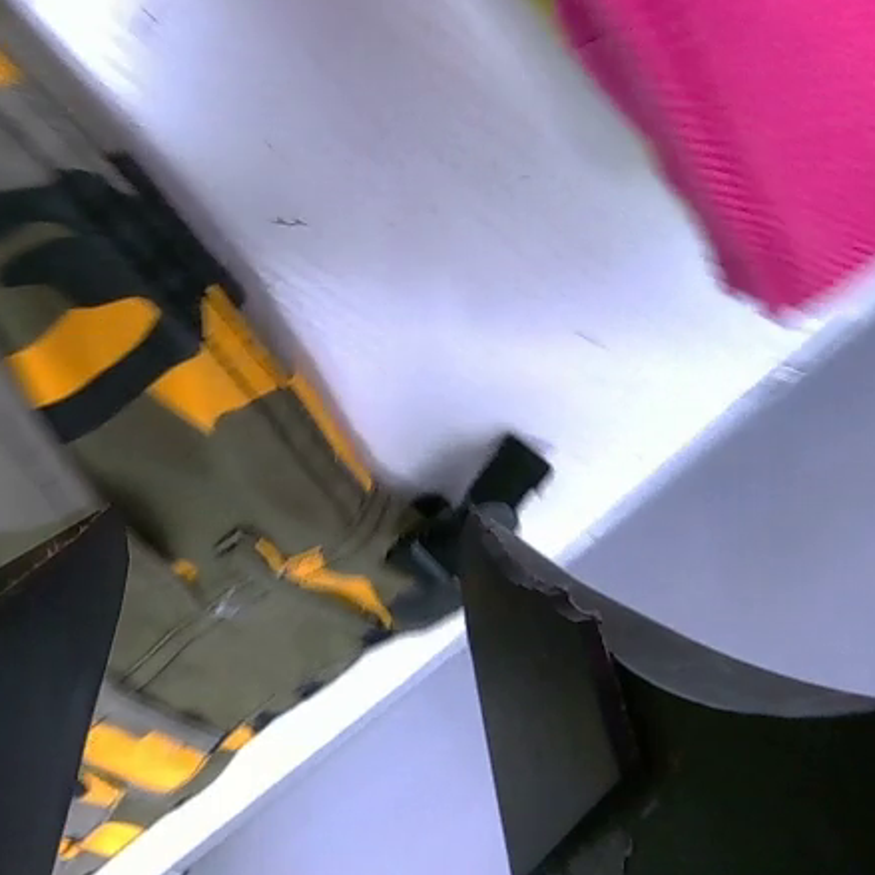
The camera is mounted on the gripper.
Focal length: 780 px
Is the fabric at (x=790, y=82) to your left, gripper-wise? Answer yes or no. no
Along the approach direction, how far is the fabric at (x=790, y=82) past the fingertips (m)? 0.017 meters
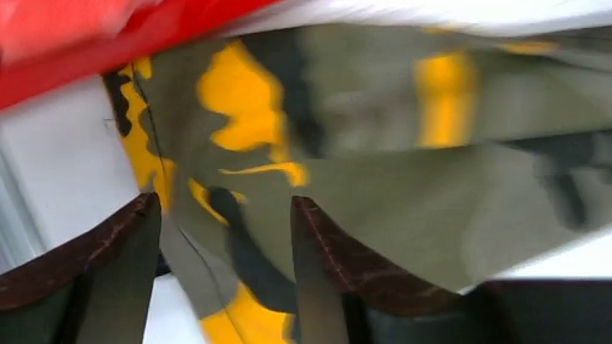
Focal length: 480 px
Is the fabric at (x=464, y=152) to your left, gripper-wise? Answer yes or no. no
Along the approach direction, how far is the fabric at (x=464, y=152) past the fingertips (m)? 0.061 meters
